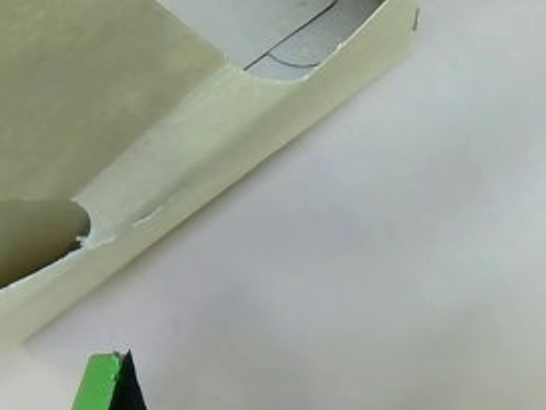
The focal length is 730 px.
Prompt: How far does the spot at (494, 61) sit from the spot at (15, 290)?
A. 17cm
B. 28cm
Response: A

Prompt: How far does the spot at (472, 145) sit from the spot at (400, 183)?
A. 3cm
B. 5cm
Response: A

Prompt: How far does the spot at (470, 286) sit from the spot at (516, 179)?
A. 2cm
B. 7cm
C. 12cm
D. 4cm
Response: D

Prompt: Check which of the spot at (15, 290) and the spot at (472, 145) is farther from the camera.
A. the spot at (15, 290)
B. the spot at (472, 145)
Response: B

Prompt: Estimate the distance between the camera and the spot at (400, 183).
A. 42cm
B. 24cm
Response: B

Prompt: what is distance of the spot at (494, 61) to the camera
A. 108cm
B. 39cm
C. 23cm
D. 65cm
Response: C

